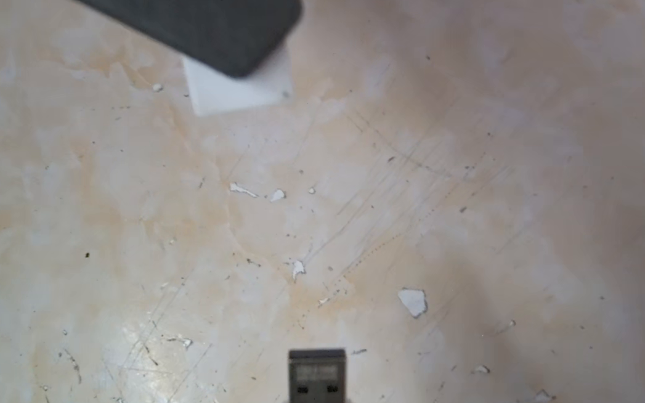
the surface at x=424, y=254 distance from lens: 7.7 in
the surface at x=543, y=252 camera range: 7.5 in
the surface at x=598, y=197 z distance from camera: 7.7 in
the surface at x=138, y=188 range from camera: 8.4 in
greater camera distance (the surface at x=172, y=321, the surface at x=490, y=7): the surface at x=490, y=7
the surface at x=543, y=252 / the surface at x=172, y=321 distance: 7.0 in
